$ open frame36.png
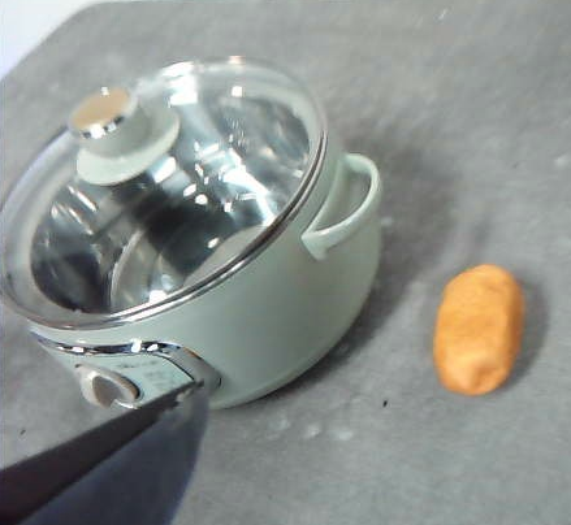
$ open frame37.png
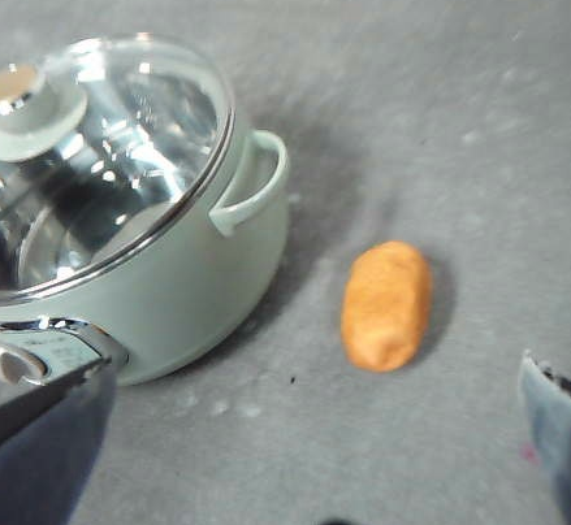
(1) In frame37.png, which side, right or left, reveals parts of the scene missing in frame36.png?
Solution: right
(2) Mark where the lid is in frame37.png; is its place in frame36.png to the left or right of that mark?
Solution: right
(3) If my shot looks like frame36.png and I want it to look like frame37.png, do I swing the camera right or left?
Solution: right
